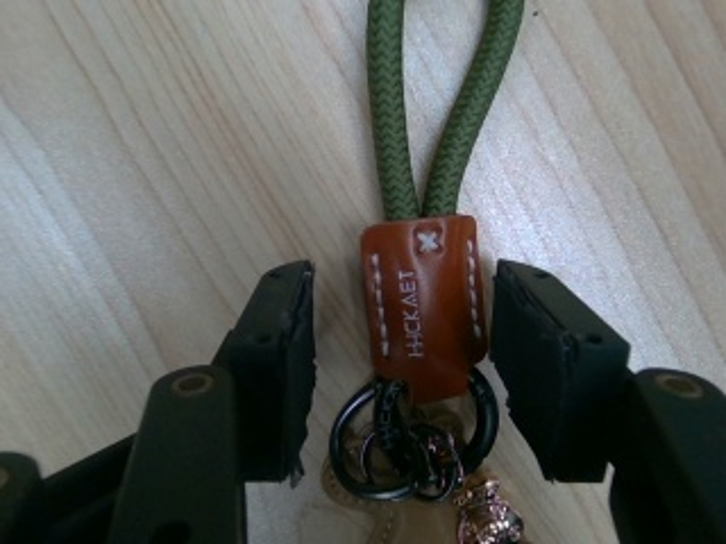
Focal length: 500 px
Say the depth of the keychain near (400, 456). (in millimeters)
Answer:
The depth is 105mm.
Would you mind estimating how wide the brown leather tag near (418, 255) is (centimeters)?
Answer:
Around 2cm across.
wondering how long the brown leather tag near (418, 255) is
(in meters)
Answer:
It's 0.04m long.
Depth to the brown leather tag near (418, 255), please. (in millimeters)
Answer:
Looks like 99mm.
